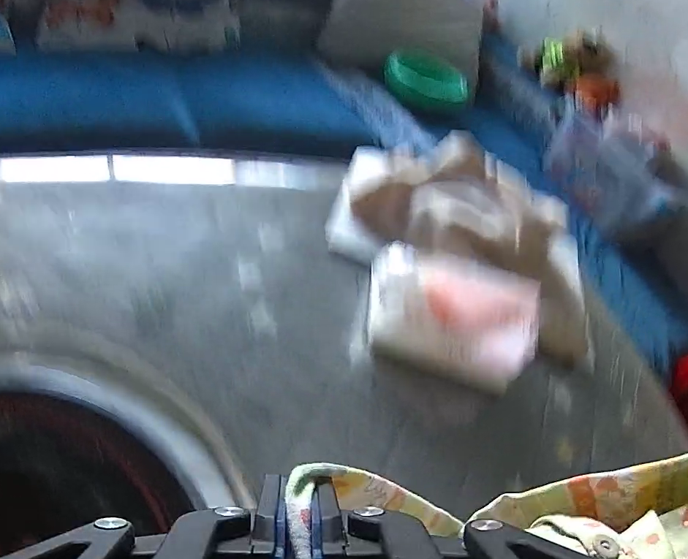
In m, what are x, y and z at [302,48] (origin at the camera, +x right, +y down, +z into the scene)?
(-0.127, -0.792, 1.736)

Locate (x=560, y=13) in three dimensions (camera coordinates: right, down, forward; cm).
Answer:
(85.6, -106.6, 184.0)

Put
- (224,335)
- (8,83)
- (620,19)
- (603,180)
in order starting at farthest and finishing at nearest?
(620,19) → (603,180) → (8,83) → (224,335)

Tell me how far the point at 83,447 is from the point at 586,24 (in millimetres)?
2110

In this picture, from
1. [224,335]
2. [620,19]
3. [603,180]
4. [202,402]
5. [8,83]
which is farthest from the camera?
[620,19]

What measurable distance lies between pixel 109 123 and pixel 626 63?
1648 mm

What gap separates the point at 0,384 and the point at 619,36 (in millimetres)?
2039

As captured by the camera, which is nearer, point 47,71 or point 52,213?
point 52,213

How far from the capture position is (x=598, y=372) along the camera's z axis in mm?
494

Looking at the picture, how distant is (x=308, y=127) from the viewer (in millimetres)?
1328

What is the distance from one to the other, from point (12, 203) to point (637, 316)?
133.4 centimetres

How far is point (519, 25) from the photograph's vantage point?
6.649 ft

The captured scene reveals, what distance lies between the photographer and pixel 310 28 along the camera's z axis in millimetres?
1727

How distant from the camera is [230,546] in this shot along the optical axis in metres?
0.091

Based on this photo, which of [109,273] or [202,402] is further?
[109,273]

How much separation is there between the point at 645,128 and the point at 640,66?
0.298 meters

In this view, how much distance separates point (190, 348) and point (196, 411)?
0.048m

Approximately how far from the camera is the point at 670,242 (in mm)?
1528

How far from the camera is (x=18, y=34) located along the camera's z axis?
126.4cm

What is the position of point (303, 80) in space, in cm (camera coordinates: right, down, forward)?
(-11.1, -59.6, 153.9)

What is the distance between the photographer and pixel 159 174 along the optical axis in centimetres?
46.3

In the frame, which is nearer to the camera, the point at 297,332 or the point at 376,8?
the point at 297,332

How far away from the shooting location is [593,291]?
0.603m
